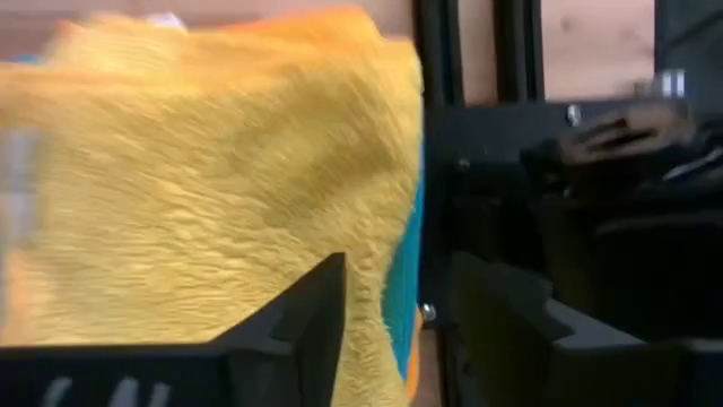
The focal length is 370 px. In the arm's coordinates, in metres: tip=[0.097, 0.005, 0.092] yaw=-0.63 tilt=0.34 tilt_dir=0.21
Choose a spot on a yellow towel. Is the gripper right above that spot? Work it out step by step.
Yellow towel: at (229, 164)
Going straight down, the gripper lands at: (374, 243)
Offset right in the picture ~ -0.053 m
Offset up in the picture ~ 0.031 m
Picture right, in the arm's axes = (cos(yaw), sin(yaw)) = (cos(-0.63), sin(-0.63)) = (0.808, -0.589)
Picture up, in the arm's axes = (-sin(yaw), cos(yaw)) = (0.589, 0.808)
Move = offset right * picture right + offset up * picture up = -0.053 * (0.808, -0.589) + 0.031 * (0.589, 0.808) = (-0.025, 0.056) m
New position = tip + move = (0.097, 0.005) + (-0.025, 0.056) = (0.072, 0.061) m
Length of the move = sqrt((-0.025)**2 + 0.056**2) = 0.061 m
Lined up (within 0.02 m)? 0.061 >= 0.02, so no
